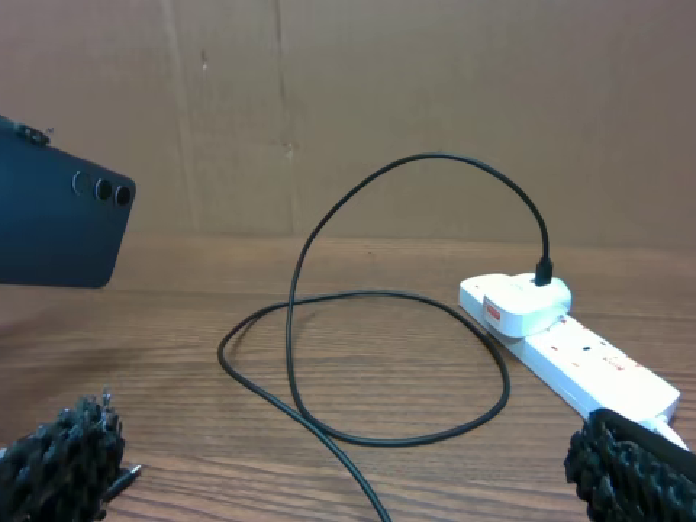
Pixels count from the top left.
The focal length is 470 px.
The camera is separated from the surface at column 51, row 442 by 7.6 cm.
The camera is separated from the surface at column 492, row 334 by 41.8 cm.
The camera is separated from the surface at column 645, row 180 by 55.3 cm.
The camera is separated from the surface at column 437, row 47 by 52.6 cm.
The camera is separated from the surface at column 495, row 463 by 30.3 cm.
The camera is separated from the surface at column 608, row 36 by 49.6 cm.
